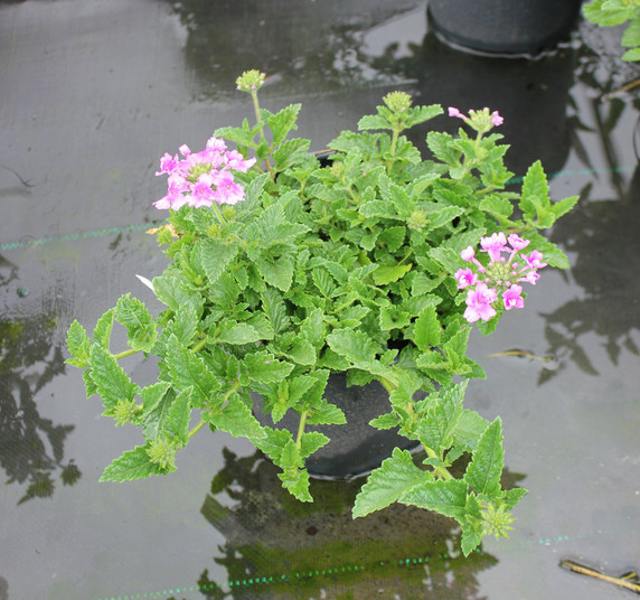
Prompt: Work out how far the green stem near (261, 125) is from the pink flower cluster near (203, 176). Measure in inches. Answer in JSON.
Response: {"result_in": 5.3}

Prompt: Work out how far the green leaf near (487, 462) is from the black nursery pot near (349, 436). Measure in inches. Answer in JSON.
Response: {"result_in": 7.8}

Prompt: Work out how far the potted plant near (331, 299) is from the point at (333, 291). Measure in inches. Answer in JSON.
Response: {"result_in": 0.6}

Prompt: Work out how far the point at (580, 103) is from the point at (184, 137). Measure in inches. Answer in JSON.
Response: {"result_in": 17.6}

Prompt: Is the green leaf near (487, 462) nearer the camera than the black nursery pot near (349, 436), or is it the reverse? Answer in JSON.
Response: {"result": "green leaf"}

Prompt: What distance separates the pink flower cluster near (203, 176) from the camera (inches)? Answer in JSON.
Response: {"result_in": 23.0}

